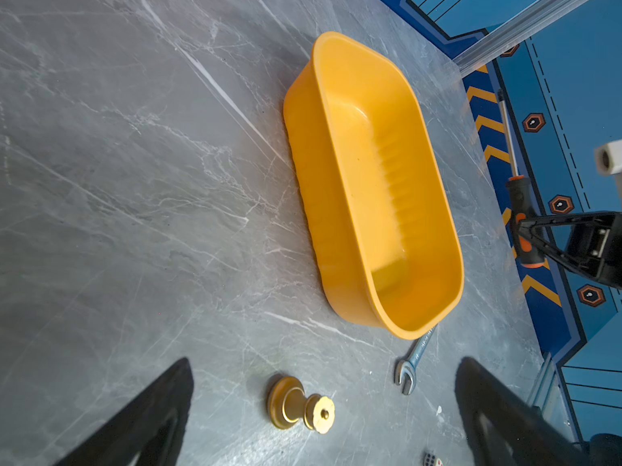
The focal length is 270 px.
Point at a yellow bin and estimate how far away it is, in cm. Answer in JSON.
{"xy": [369, 180], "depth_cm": 32.5}
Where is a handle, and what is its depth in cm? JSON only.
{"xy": [518, 185], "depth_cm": 32.2}
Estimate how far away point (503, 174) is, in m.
0.716
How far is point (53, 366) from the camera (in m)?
0.126
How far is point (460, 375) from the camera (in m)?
0.095
